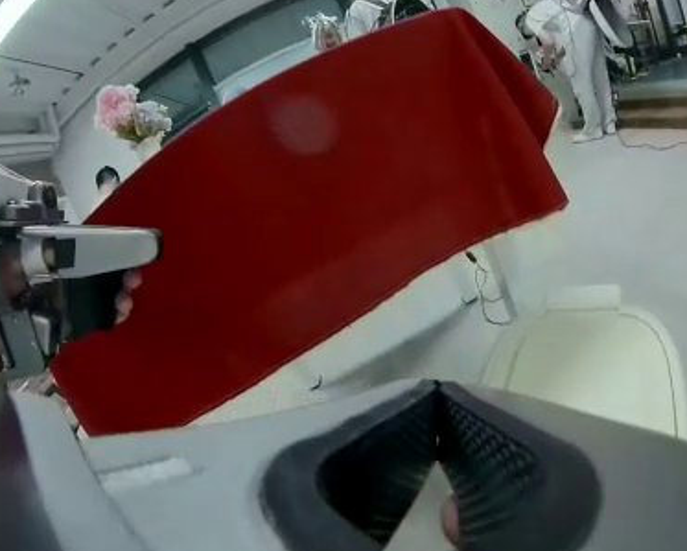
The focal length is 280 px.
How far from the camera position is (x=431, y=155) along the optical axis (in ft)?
0.874

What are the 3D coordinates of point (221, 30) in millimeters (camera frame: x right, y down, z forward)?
(-1522, -2531, 2472)

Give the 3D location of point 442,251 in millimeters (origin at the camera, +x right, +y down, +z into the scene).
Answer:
(119, -28, 323)

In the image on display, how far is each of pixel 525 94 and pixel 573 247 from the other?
0.941 metres

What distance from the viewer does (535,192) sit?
24.2 cm

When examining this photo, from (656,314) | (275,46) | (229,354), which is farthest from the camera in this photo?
(275,46)

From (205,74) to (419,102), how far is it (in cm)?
351.7

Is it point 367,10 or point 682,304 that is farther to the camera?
point 367,10

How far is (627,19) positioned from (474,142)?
4887 mm

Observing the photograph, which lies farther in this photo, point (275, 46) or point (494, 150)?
point (275, 46)

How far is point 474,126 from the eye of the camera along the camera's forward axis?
0.243 m

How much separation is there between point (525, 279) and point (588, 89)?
1.923 m

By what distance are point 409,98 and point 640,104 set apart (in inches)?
113.52

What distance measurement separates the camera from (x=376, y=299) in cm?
35.1

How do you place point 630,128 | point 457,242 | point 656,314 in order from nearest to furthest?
point 457,242, point 656,314, point 630,128

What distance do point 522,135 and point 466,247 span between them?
0.148m

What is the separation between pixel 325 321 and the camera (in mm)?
363

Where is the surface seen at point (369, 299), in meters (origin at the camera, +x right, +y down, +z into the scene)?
(0.031, 0.030, 0.351)

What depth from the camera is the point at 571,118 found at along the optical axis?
1994mm

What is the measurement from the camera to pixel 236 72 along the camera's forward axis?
2.671 metres

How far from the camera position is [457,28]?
216mm

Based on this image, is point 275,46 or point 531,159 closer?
point 531,159

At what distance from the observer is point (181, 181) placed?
29.6 centimetres
